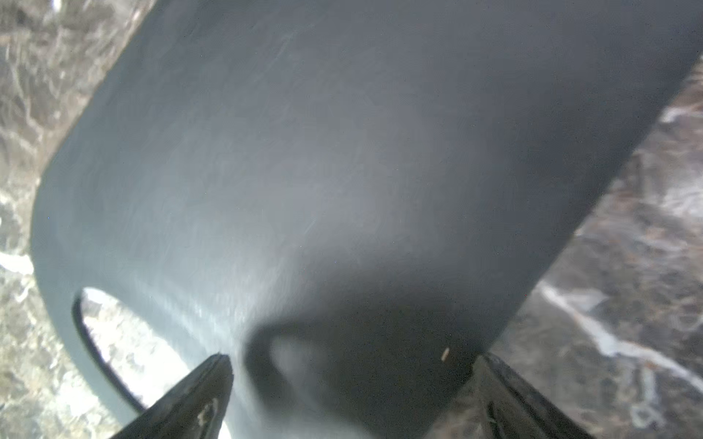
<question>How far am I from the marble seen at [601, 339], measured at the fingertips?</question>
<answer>about 3.7 in</answer>
